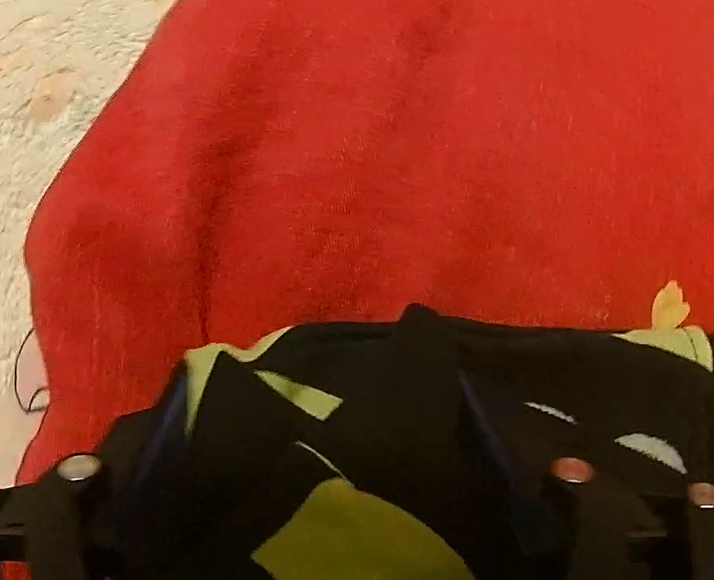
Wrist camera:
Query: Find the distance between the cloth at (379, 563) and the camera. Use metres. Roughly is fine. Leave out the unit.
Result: 0.09
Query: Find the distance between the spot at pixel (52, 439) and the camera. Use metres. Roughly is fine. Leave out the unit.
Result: 0.10
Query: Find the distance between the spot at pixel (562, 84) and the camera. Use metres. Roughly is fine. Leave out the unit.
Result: 0.13
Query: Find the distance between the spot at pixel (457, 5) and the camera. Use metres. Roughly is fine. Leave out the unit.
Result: 0.14
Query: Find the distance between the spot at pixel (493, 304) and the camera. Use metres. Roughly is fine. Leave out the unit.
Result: 0.12
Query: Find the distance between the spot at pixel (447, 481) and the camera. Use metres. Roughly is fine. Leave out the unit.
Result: 0.09
